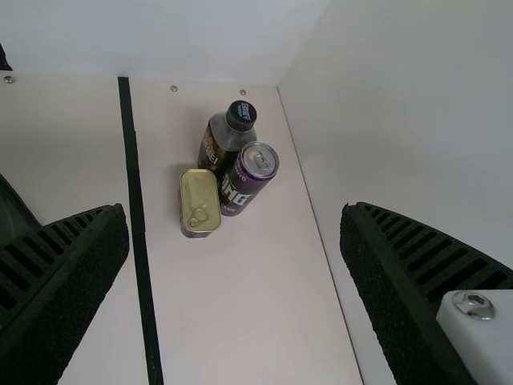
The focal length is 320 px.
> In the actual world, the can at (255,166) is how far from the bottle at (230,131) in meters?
~0.064 metres
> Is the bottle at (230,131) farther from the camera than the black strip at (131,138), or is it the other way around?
the black strip
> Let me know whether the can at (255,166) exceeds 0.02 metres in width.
yes
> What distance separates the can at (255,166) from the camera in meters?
~0.410 metres
